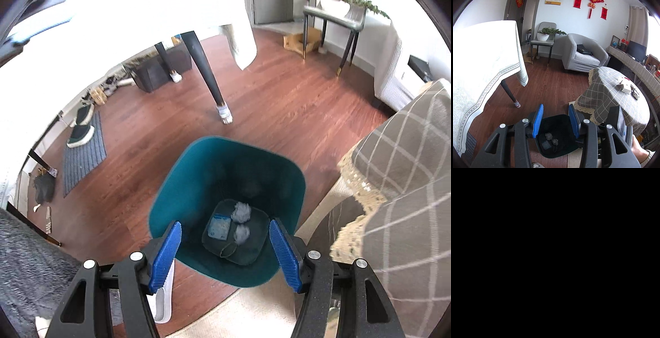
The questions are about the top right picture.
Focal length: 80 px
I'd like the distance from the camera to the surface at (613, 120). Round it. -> approximately 12 cm
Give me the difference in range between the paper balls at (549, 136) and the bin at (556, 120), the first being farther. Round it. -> approximately 7 cm
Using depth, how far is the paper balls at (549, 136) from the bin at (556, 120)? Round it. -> approximately 20 cm
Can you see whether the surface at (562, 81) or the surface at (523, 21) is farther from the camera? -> the surface at (523, 21)
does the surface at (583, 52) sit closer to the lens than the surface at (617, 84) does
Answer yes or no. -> no
